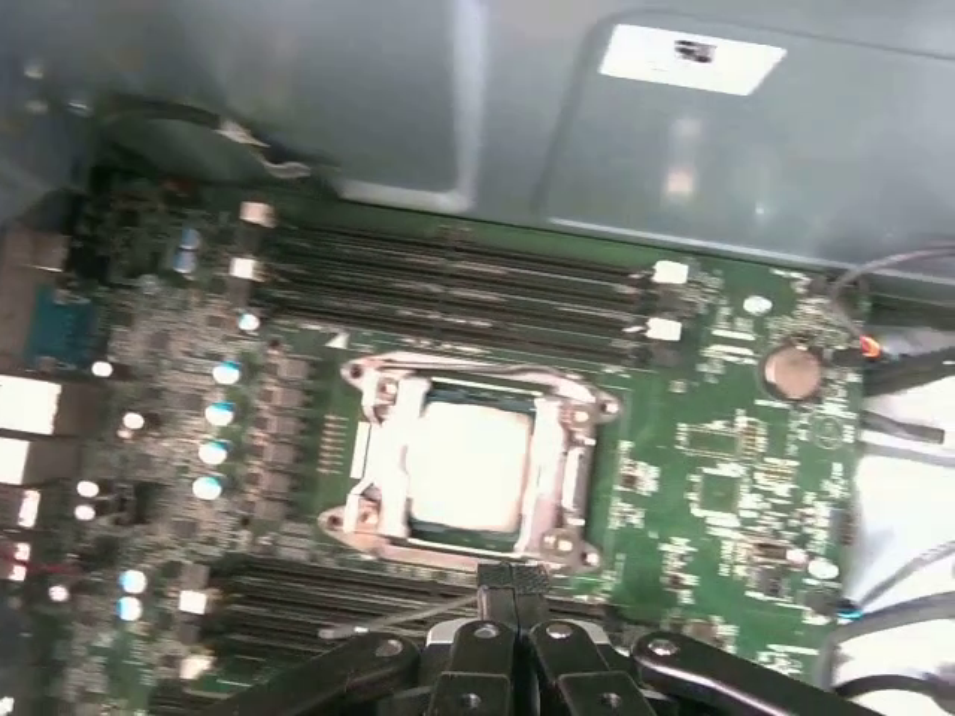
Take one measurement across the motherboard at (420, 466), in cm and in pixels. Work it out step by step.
Real size: about 29.5 cm
Endpoints: (79, 443), (851, 496)
Apparent size = sqrt((851 - 79)^2 + (496 - 443)^2) = 774 px
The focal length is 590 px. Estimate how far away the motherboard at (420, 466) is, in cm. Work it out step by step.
Distance = focal length * real size / apparent size = 590 * 29.5 / 774 = 22.5 cm
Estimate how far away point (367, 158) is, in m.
0.20
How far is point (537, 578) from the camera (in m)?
0.15
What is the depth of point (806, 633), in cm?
22.1
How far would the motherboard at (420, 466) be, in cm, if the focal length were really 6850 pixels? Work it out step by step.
Distance = focal length * real size / apparent size = 6850 * 29.5 / 774 = 261.1 cm
